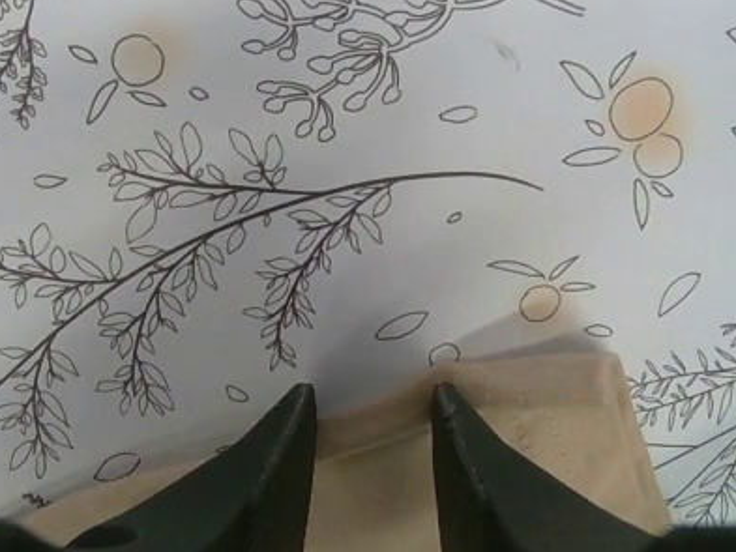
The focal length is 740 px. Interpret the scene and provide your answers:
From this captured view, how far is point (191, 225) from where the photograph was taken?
0.141m

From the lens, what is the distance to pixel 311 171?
14.0cm

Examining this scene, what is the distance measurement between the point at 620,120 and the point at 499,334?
0.048 m

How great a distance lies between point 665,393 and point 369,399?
0.064 metres

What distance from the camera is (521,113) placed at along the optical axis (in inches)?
5.49

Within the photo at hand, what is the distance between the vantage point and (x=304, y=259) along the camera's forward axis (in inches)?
5.67

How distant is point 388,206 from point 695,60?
0.211 feet

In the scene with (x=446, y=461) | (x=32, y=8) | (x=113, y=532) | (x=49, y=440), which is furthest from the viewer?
(x=49, y=440)

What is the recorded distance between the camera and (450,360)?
0.152 meters

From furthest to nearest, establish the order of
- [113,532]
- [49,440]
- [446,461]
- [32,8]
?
[49,440] → [32,8] → [446,461] → [113,532]

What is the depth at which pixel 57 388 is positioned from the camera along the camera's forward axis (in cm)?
14.7

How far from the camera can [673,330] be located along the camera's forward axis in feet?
0.505

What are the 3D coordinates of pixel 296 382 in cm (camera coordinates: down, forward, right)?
(2.2, 15.1, -1.5)

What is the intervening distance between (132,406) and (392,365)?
5.4 cm

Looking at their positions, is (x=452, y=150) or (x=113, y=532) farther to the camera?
(x=452, y=150)

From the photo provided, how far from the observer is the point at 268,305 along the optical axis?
146 millimetres

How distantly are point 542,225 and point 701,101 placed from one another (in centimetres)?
3.8

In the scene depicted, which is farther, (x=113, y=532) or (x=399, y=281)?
(x=399, y=281)

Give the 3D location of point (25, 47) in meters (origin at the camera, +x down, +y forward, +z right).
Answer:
(-0.040, 0.130, -0.060)

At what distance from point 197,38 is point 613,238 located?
3.46 inches

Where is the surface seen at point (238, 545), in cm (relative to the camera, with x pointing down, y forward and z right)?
(2.7, 7.4, -1.3)

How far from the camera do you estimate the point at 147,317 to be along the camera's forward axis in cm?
14.5

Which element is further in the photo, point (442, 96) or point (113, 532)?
point (442, 96)
